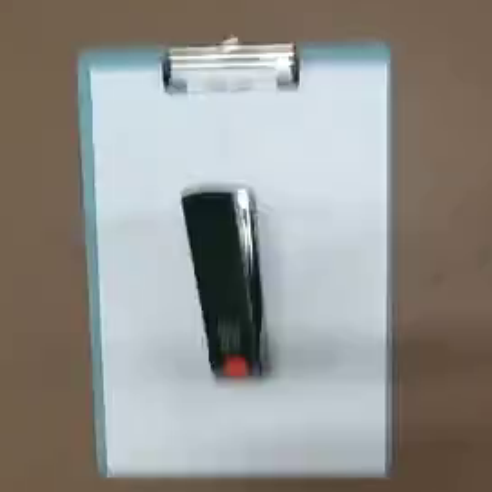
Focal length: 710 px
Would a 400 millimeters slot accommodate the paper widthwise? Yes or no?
Yes

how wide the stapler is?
About 39 millimeters

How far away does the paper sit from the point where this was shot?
About 505 millimeters

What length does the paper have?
About 311 millimeters

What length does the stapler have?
About 123 millimeters

